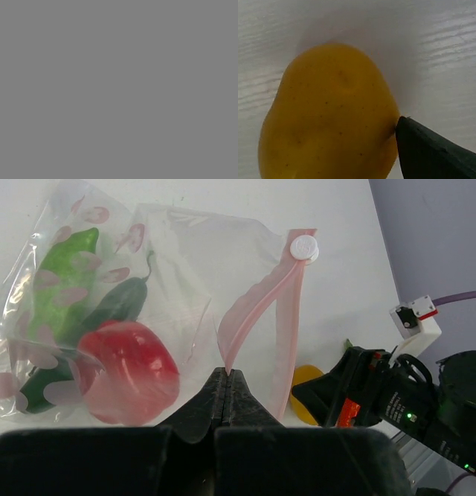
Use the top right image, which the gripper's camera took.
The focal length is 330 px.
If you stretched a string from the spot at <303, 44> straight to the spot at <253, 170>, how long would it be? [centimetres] approximately 9.4 centimetres
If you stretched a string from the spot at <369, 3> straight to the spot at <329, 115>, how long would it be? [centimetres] approximately 6.7 centimetres
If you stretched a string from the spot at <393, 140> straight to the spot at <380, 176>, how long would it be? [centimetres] approximately 1.8 centimetres
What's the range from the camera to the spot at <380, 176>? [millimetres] approximately 156 millimetres
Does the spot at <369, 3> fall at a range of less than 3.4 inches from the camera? no
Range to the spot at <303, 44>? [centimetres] approximately 18.1 centimetres
